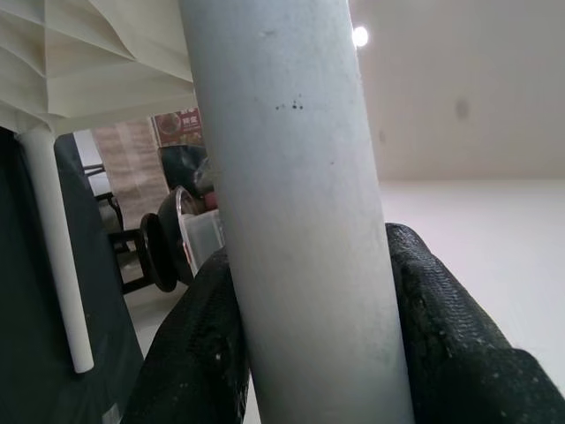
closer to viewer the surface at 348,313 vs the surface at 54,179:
the surface at 348,313
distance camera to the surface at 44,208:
51.0 cm
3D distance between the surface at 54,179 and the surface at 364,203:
56.9 cm
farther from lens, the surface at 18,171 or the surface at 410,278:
the surface at 18,171
